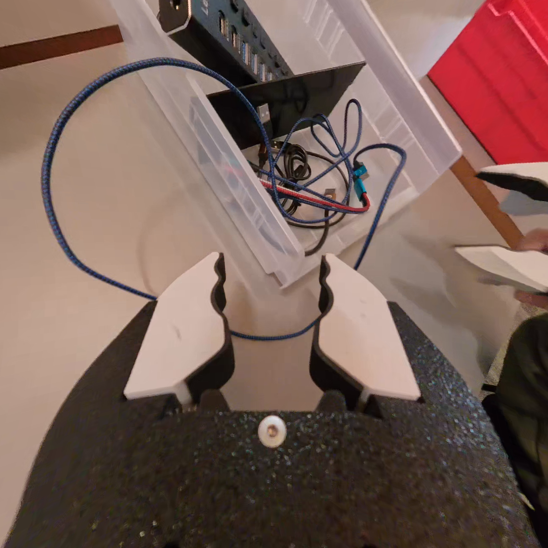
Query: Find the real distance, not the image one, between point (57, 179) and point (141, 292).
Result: approx 12.3cm
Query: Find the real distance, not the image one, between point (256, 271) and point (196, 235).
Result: approx 6.9cm
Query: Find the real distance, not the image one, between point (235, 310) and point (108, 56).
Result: approx 28.7cm
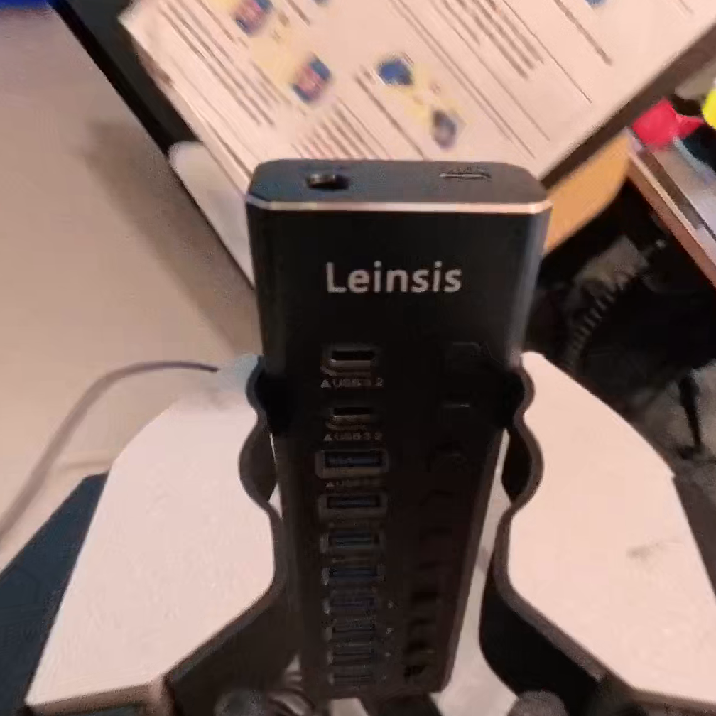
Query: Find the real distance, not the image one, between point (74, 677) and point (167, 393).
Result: approx 37.8cm
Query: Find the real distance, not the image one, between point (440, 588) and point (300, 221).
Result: approx 10.3cm
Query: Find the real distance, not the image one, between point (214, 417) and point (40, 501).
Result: approx 29.8cm
